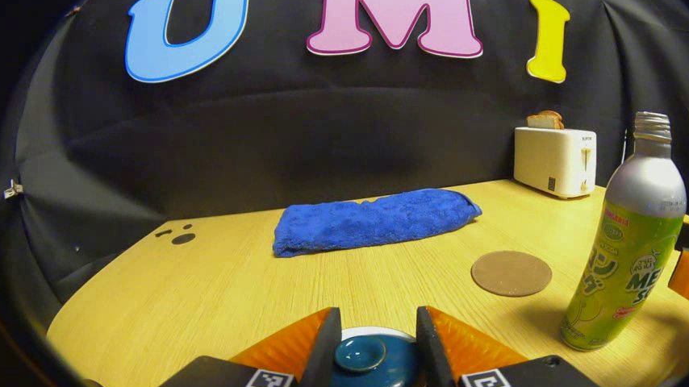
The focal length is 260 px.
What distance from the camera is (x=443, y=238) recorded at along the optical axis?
0.349m

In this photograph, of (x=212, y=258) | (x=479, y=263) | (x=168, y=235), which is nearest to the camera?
(x=479, y=263)

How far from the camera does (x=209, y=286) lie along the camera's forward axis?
0.914 ft

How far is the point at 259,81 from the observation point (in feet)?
1.363

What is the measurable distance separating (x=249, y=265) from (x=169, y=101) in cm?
39.3

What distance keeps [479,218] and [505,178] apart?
0.872 ft

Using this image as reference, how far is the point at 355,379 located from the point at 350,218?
318mm

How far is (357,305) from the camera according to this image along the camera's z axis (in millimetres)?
230

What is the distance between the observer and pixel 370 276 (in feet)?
0.918

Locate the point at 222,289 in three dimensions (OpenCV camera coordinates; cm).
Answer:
(-15.4, 13.0, 27.4)

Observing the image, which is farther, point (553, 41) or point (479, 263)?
point (553, 41)

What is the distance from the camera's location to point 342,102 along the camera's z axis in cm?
45.1

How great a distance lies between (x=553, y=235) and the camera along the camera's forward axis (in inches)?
11.20

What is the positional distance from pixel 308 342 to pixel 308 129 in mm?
426

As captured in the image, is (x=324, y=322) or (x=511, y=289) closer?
(x=324, y=322)

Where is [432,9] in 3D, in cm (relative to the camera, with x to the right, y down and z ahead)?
(15.8, -42.3, 36.9)

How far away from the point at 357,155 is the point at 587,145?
49.0cm

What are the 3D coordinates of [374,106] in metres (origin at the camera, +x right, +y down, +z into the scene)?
(0.053, -0.187, 0.459)

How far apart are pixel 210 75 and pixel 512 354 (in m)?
0.565

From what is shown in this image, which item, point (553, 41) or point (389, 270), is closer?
point (389, 270)

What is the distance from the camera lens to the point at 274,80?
1.372 feet

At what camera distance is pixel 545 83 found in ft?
1.446

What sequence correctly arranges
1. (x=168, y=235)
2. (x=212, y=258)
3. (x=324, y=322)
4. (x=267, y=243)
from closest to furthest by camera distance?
1. (x=324, y=322)
2. (x=212, y=258)
3. (x=267, y=243)
4. (x=168, y=235)
